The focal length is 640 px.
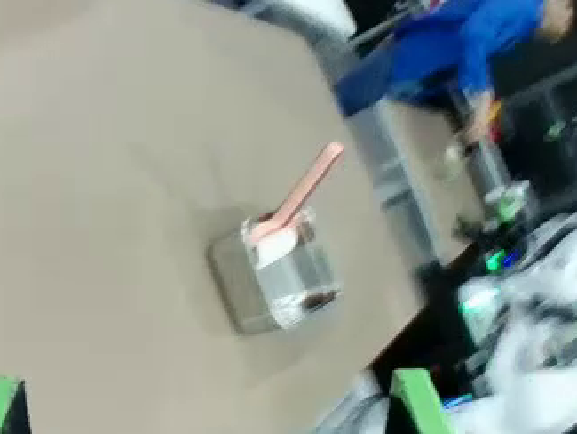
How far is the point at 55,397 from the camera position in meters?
0.439

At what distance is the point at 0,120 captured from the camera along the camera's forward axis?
48.8 cm

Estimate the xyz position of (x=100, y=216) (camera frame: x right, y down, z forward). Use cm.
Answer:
(-16.7, -0.1, 55.7)

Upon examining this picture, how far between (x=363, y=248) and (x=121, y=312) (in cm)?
61.6

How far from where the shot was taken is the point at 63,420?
43.7cm

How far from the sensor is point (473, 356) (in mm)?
2046

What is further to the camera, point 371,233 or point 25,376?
point 371,233

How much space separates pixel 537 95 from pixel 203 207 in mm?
4581

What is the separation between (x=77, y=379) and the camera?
0.464 metres

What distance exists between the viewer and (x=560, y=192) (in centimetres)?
473.0

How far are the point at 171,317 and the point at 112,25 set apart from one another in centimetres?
33.5

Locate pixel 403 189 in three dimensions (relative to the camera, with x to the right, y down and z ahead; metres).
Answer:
(0.390, -0.091, 2.151)

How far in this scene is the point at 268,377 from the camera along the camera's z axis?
2.262 ft

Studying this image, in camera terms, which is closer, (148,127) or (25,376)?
(25,376)

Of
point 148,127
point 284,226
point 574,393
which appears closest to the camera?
point 148,127

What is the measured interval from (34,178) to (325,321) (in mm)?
475

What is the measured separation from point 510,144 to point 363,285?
4.212m

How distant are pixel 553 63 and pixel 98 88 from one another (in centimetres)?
469.8

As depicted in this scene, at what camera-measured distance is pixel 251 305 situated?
2.143 ft

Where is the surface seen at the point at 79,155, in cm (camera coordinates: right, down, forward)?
(-18.8, -5.6, 56.0)

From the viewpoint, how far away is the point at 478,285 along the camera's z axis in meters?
2.186

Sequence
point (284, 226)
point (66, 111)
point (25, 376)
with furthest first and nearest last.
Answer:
point (284, 226) > point (66, 111) > point (25, 376)

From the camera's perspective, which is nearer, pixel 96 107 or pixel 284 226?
pixel 96 107
